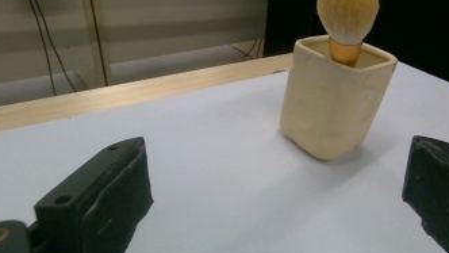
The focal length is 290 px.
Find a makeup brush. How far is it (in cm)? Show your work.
Pixel: (348, 3)
Endpoints: (316, 4), (370, 25)
Apparent size = √((370 - 316)² + (25 - 4)²) = 58 px
True size ≈ 4.3 cm
Distance = focal length × true size / apparent size = 290 × 4.3 / 58 = 21.5 cm
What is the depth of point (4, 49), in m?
1.116
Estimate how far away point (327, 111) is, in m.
0.276
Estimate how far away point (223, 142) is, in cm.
32.2
